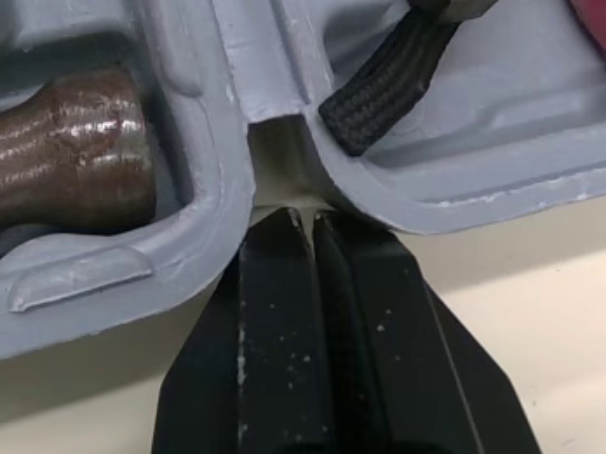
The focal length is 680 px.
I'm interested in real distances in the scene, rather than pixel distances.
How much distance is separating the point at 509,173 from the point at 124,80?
52 millimetres

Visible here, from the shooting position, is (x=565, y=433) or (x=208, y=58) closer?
(x=208, y=58)

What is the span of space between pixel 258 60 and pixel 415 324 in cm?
3.8

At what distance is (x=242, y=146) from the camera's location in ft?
0.268

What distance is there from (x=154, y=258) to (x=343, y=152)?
0.089ft

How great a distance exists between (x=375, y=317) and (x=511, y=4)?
63 millimetres

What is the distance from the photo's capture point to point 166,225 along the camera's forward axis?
7.9cm

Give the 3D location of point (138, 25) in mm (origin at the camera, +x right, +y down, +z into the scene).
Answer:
(-21, -26, 85)

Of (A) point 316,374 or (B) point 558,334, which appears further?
(B) point 558,334

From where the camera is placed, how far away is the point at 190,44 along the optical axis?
0.270 ft

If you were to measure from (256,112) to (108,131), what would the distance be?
18 mm

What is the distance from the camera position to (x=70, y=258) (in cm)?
7.7

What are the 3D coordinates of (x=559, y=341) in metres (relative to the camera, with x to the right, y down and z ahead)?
(0.039, 0.017, 0.108)

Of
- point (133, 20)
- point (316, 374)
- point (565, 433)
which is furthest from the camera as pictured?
point (565, 433)

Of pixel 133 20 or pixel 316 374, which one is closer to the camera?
pixel 316 374

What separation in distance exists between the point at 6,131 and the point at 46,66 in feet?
0.050

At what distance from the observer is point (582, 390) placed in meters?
0.108

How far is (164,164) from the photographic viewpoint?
0.086 metres

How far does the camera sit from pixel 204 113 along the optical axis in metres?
0.081

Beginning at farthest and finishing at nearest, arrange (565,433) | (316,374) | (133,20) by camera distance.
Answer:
1. (565,433)
2. (133,20)
3. (316,374)

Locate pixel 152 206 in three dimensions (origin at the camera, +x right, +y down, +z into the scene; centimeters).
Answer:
(-1.9, -0.3, 8.3)

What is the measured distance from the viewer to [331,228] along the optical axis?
91mm

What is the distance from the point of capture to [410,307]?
76mm
